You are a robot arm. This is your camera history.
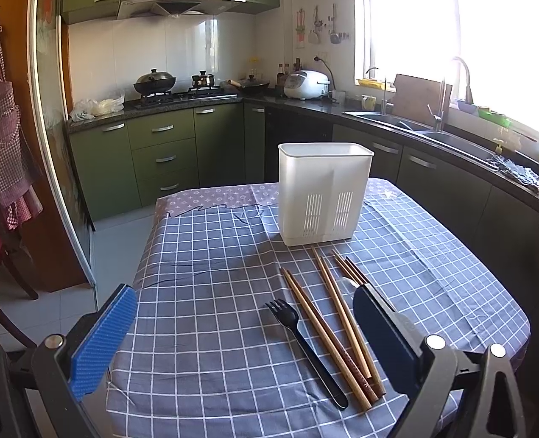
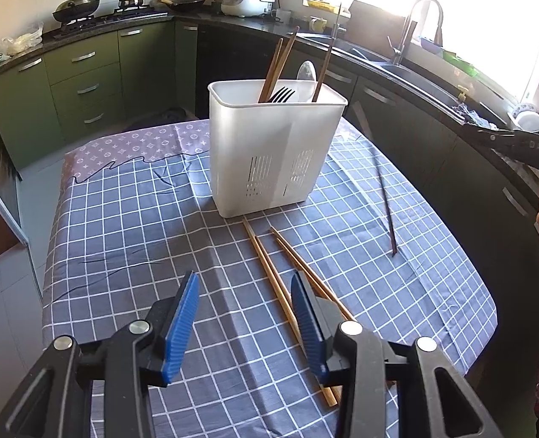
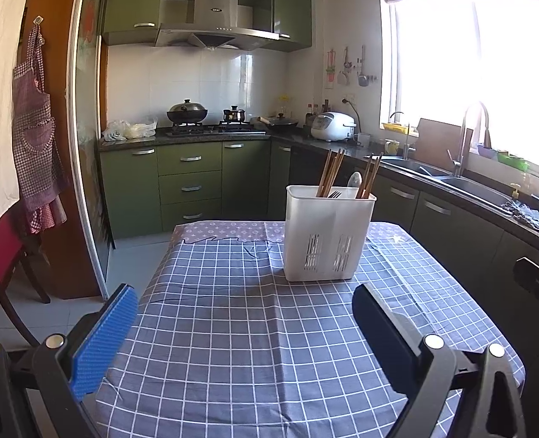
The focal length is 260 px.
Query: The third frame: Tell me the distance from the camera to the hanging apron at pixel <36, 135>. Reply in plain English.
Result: That's 0.738 metres.
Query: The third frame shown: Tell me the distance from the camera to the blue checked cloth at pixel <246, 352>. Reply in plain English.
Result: That's 0.304 metres.
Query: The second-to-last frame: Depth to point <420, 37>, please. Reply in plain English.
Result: About 0.915 metres.
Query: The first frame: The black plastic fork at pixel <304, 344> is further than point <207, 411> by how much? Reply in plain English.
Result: Depth difference is 0.072 metres.
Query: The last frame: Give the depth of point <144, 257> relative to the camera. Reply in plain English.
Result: Approximately 1.674 metres.
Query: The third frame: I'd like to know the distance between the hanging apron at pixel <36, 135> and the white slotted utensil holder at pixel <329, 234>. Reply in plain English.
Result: 1.195 metres or so.
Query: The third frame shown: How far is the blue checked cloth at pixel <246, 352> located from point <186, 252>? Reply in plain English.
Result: Roughly 0.278 metres.
